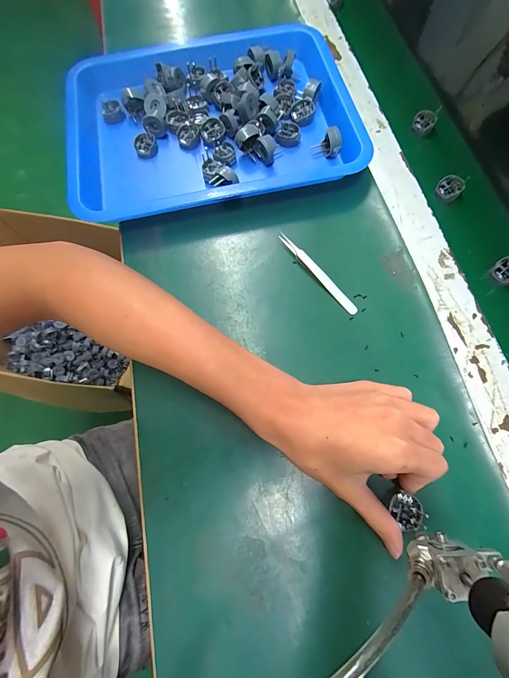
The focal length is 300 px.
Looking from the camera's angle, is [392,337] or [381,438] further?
[392,337]

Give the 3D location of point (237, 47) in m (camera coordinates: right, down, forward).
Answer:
(-0.022, -0.385, 0.395)

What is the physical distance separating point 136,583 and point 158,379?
11.41 inches

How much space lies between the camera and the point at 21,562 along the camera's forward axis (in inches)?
9.80

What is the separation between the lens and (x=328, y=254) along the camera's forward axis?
12.76 inches

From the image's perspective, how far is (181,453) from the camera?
0.851 ft

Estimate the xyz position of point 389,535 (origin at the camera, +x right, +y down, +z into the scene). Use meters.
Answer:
(0.099, 0.144, 0.220)

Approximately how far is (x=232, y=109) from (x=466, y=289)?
331mm

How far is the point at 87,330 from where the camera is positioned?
260 mm

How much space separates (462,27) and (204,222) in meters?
1.166

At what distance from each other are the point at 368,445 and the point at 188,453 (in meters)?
0.149

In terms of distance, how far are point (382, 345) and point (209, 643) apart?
0.273 metres

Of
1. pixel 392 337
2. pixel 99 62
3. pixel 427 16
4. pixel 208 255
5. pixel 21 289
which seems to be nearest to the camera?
pixel 21 289

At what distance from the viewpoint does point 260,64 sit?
39.6 centimetres

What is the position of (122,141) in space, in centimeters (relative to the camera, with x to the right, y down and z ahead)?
(-16.7, -25.0, 38.0)

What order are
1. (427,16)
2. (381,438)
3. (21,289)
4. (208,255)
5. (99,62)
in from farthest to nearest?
(427,16), (99,62), (208,255), (21,289), (381,438)

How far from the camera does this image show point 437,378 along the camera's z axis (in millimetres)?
269

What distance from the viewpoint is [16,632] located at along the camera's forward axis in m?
0.233

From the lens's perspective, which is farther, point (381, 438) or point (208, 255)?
point (208, 255)

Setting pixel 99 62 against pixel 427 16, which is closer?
pixel 99 62

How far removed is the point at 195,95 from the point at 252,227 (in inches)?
8.13

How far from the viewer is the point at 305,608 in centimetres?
22.2

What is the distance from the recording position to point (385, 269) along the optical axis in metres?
0.304
